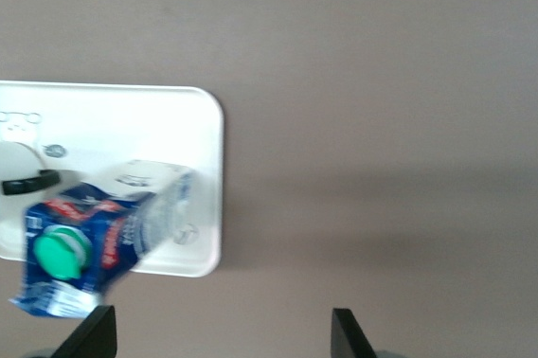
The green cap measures 3.5 cm across.
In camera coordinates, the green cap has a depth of 23.6 cm.
